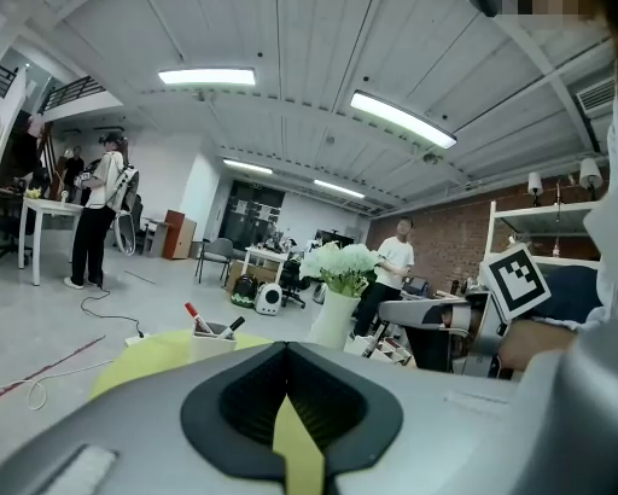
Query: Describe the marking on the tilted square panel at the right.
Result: Black-and-white blocky marker pattern
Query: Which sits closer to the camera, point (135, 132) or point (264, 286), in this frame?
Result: point (264, 286)
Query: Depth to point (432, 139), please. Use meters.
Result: 1.66
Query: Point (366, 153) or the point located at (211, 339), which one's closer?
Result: point located at (211, 339)
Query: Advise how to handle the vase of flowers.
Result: Grip the vase gently around its body and keep it upright, without crushing the blooms.
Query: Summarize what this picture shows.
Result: A wide-angle view from a gripper shows a yellow surface with a vase of pale flowers and a cup of markers, with people standing in a large workshop-like room behind.
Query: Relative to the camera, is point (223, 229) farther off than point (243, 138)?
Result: yes
